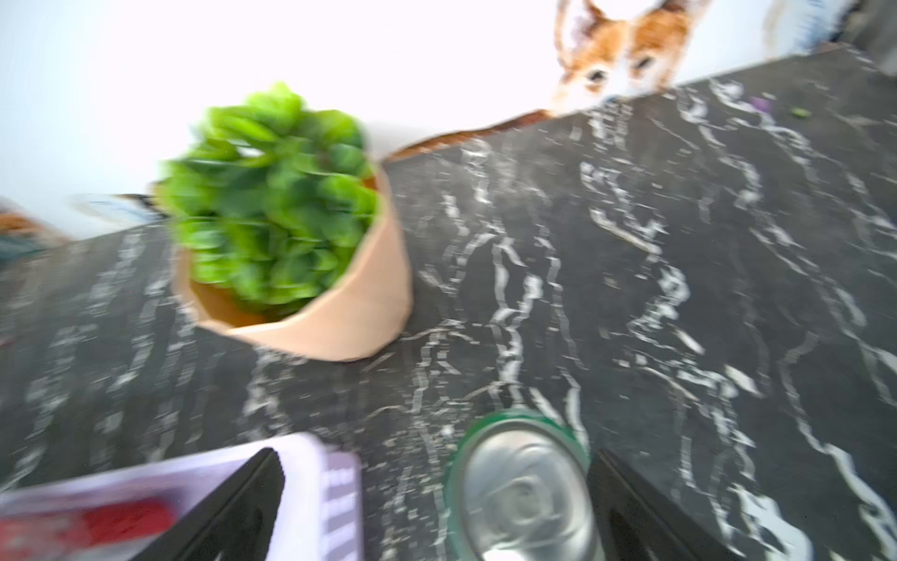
Moving forward 70 mm along where it's aimed, does the hand stay short of the potted plant at (294, 271)? yep
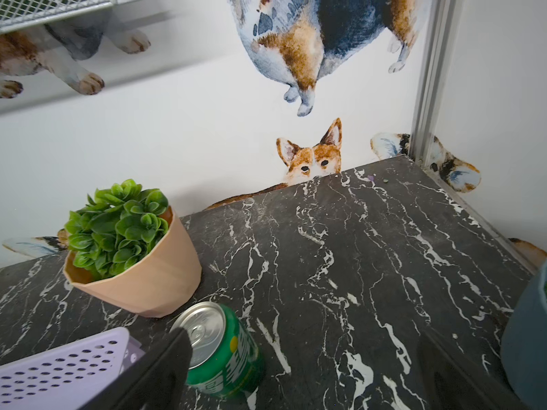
Moving forward 200 mm along where it's aimed, does the hand stay short of the basket at (59, 378)? nope
